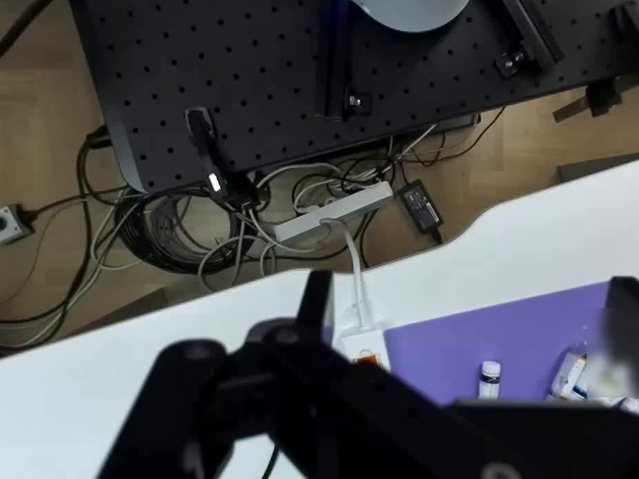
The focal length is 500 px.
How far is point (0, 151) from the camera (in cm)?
125.4
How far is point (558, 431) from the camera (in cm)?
8.9
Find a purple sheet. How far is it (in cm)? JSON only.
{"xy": [520, 333], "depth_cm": 63.8}
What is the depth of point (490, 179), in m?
1.36
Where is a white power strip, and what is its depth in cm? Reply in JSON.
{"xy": [351, 206], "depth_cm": 126.8}
